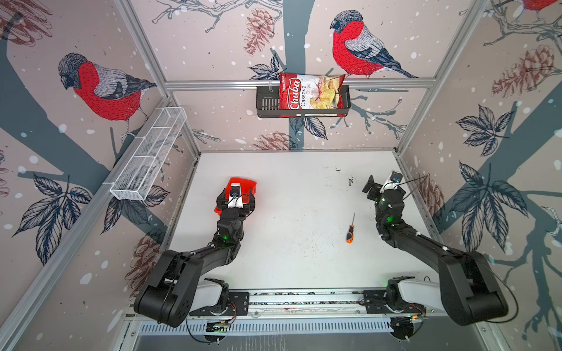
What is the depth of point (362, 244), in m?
0.894
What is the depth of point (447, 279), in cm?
43.9
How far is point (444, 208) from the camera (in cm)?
92.4
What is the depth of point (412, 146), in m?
1.183
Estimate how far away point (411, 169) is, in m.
1.172
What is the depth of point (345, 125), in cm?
116.2
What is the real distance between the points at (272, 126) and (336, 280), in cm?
78.5
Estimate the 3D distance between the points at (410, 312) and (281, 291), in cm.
44.7
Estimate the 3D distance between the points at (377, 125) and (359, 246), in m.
0.651
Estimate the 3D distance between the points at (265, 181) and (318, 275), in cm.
49.8
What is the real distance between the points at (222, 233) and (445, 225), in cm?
92.7
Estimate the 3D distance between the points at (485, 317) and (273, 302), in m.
0.586
